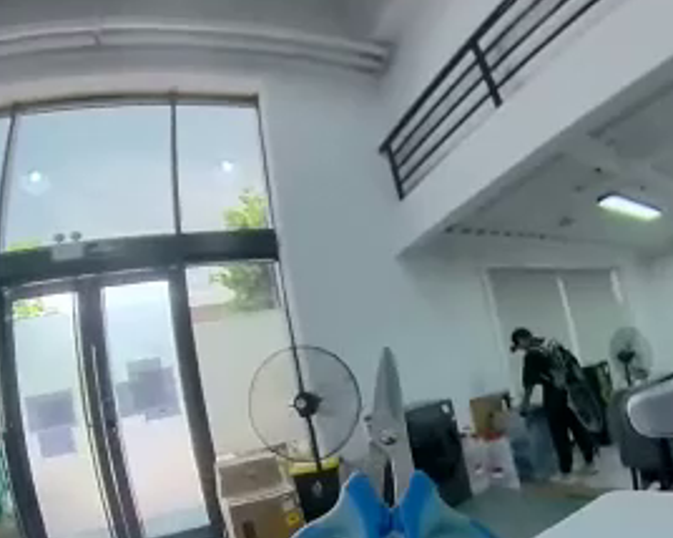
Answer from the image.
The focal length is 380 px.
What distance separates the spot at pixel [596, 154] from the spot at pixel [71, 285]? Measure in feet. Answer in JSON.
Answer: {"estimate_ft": 15.0}
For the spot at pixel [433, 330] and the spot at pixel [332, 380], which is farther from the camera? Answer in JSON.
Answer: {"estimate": "spot at pixel [433, 330]"}
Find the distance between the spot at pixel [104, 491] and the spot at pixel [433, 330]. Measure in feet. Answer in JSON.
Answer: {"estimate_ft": 11.8}
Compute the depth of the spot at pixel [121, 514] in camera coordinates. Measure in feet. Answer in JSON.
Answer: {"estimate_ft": 8.6}
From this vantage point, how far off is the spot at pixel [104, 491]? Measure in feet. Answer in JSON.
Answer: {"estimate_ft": 8.6}
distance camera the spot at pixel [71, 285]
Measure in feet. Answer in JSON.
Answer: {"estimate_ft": 10.3}
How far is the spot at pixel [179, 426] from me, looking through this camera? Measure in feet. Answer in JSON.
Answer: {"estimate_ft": 10.1}
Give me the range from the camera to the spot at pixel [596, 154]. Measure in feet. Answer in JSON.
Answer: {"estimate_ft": 8.9}
